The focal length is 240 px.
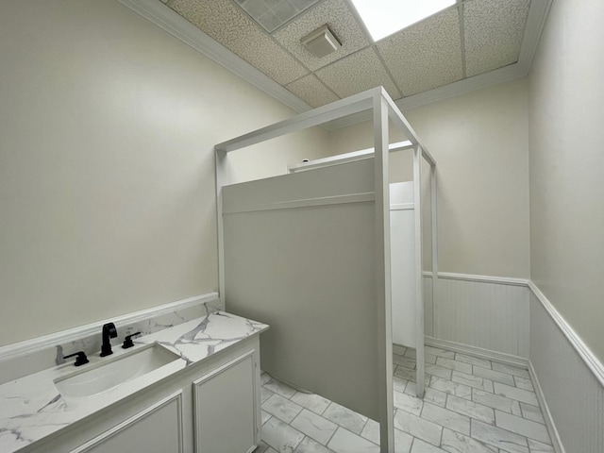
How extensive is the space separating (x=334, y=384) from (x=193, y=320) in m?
1.03

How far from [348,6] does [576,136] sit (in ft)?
4.90

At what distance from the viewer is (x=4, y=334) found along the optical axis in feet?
3.39

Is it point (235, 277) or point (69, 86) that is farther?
point (235, 277)

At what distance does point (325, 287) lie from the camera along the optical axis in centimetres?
134

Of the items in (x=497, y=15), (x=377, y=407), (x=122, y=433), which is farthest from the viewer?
(x=497, y=15)

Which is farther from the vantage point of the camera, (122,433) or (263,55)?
(263,55)

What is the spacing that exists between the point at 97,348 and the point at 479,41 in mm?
3362

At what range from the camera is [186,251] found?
170 cm

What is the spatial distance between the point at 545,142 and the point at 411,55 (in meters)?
1.24

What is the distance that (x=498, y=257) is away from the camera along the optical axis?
234 cm

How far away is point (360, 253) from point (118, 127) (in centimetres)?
157

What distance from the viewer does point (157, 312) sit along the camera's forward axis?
1.49 meters

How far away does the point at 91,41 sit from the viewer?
4.28ft

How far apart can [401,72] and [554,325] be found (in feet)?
7.61

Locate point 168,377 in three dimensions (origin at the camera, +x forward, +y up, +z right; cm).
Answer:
(101, -65, -57)

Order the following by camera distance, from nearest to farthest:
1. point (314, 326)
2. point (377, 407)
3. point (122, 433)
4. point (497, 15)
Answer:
point (122, 433) → point (377, 407) → point (314, 326) → point (497, 15)

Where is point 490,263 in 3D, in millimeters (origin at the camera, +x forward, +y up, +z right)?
(2381, -377, 1906)

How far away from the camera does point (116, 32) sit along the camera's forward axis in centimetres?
140

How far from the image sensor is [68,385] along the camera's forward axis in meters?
1.06

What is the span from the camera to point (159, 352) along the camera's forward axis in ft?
4.30

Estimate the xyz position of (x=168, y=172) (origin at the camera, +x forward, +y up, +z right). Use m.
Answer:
(1.61, 0.37, -0.92)

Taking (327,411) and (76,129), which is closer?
(76,129)
